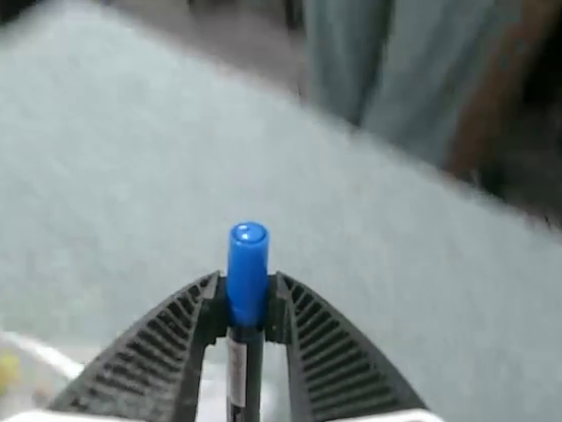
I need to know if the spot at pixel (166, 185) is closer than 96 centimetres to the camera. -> yes
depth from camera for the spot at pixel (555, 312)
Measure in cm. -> 39.9 centimetres from the camera.
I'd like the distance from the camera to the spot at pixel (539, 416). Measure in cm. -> Around 35.2 centimetres.
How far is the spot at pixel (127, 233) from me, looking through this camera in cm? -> That's 43.3 centimetres.
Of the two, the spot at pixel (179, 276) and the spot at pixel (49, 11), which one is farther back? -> The more distant is the spot at pixel (49, 11).
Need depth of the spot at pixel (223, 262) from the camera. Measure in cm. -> That's 41.7 centimetres.
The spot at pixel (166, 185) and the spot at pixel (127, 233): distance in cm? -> Looks like 6.3 centimetres.
